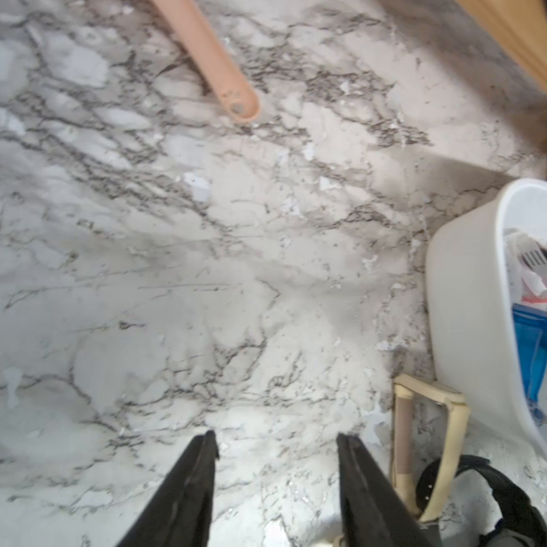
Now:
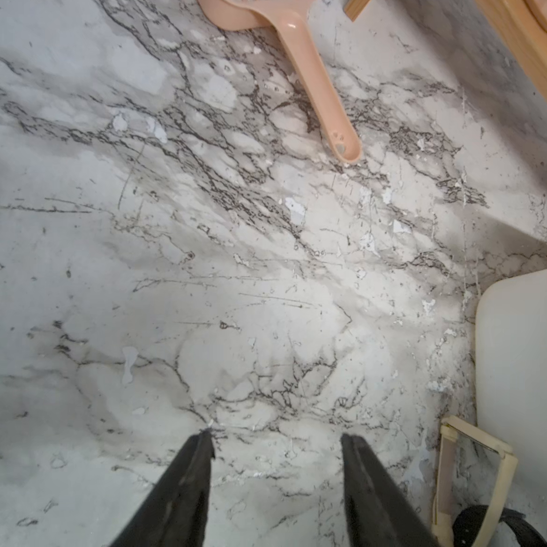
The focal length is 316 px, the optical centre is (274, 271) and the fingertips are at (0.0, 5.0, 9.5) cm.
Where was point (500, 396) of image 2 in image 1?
[452, 346]
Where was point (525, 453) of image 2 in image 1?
[478, 402]
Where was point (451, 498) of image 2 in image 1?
[411, 456]
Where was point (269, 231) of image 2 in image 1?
[168, 213]
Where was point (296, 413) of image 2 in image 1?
[224, 402]
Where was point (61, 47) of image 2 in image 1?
out of view
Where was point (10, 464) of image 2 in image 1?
out of view
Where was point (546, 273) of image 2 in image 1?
[485, 208]
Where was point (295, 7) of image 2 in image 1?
out of view
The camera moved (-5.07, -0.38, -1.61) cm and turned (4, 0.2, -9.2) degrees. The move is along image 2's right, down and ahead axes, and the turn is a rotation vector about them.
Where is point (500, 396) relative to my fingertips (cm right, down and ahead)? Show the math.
Same point in image 1: (452, 346)
Lens distortion: small
With the camera's turn undone = (452, 346) rotated by (-4, -0.2, 9.2) degrees = (438, 398)
Disparity in x = 438 - 500 = -62 px
Pixels from centre = 438 - 274 = 164 px
Depth = (focal length * move right - pixels from centre * move ahead) / disparity = (316 * (-5.07) - 164 * (-1.61)) / (-62) = (-1602.12 - (-264.04)) / (-62) = -1338.08 / (-62) = 21.6 cm
Right of the camera ≈ 15.5 cm
Down from the camera ≈ 8.0 cm
Offset = (right, down, depth) - fingertips = (15.5, 8.0, 21.6) - (0.0, 5.0, 9.5) = (15.5, 3.0, 12.1) cm
Between the fingers? no
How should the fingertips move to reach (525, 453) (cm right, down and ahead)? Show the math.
Same point in image 1: (478, 402)
Lens distortion: small
With the camera's turn undone = (478, 402) rotated by (-4, -0.2, 9.2) degrees = (458, 461)
Disparity in x = 458 - 525 = -67 px
Pixels from centre = 458 - 274 = 184 px
Depth = (focal length * move right - pixels from centre * move ahead) / disparity = (316 * (-5.07) - 184 * (-1.61)) / (-67) = (-1602.12 - (-296.24)) / (-67) = -1305.88 / (-67) = 19.5 cm
Right of the camera ≈ 15.6 cm
Down from the camera ≈ 10.6 cm
Offset = (right, down, depth) - fingertips = (15.6, 10.6, 19.5) - (0.0, 5.0, 9.5) = (15.6, 5.6, 10.0) cm
Between the fingers? no
